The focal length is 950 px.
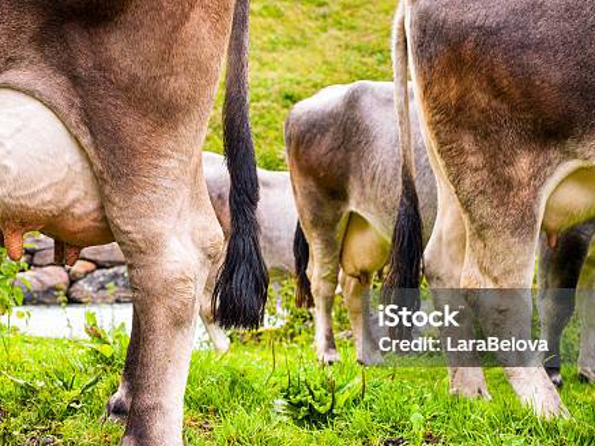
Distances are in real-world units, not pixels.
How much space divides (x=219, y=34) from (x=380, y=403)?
1707 millimetres

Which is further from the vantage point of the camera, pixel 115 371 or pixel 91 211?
pixel 115 371

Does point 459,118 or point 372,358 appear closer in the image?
point 459,118

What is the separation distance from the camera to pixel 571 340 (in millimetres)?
8318

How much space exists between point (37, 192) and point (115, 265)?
10.4 meters

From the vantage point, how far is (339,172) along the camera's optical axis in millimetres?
7271

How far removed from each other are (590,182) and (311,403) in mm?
1630

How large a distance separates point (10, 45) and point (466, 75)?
7.07ft

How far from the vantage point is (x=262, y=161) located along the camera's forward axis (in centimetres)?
1637

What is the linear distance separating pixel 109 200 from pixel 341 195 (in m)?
4.34

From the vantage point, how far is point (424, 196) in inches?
264

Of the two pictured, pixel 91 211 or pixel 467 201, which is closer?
pixel 91 211

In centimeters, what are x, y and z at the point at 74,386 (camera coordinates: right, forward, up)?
(-101, 426, -74)

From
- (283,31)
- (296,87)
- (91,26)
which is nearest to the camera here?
(91,26)

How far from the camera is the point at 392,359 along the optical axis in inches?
283

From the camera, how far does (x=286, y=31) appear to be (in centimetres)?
2438

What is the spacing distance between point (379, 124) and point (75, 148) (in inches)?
162

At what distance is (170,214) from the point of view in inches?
128

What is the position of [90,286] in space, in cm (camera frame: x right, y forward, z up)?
(-284, 1302, -87)

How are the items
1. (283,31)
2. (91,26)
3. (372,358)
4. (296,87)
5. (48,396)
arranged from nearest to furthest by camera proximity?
1. (91,26)
2. (48,396)
3. (372,358)
4. (296,87)
5. (283,31)

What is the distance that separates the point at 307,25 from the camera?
2479 centimetres

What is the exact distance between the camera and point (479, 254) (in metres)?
4.44

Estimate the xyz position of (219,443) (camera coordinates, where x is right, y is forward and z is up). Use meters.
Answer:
(-0.29, 3.59, -0.84)
